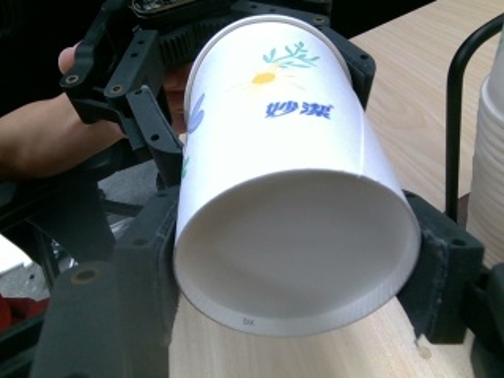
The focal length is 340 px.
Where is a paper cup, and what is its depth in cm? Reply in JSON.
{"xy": [300, 238], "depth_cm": 6.4}
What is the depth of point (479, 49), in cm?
35.4
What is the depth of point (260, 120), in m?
0.063
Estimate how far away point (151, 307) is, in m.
0.062
